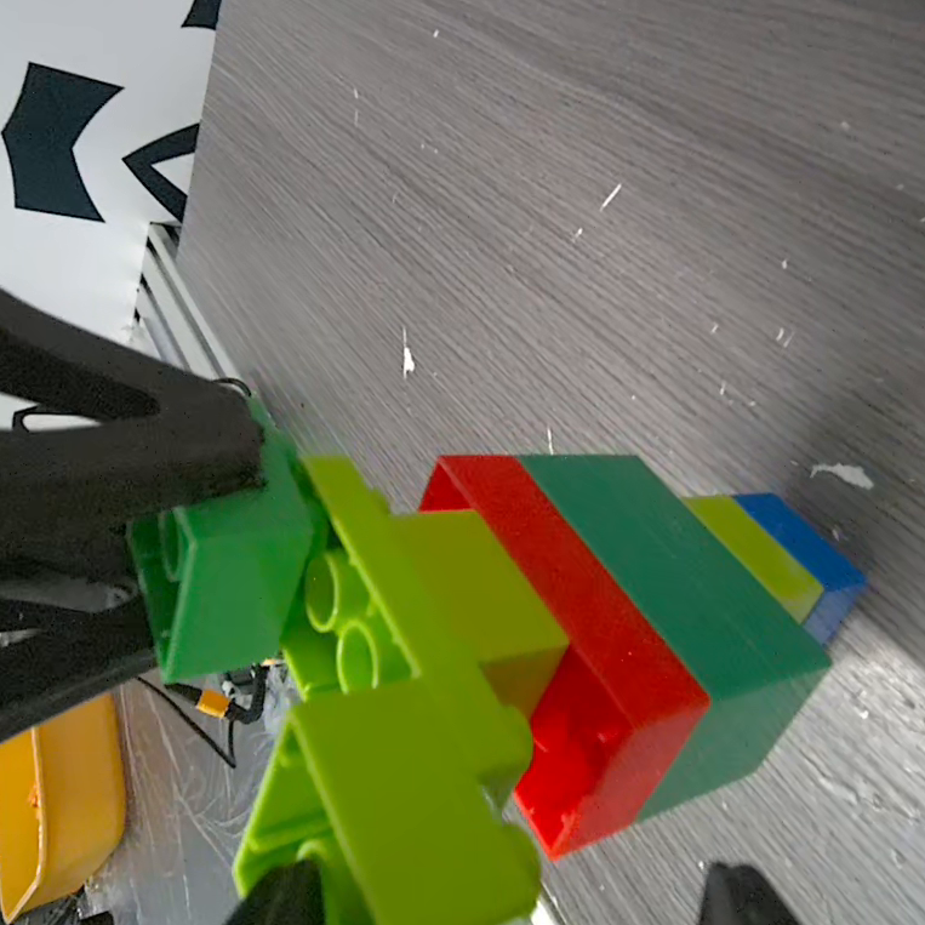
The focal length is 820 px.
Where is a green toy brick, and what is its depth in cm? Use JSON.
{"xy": [218, 555], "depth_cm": 12.2}
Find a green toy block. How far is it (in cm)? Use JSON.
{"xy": [492, 605], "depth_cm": 12.8}
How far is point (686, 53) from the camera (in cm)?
24.0
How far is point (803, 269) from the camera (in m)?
0.209
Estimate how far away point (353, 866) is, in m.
0.087
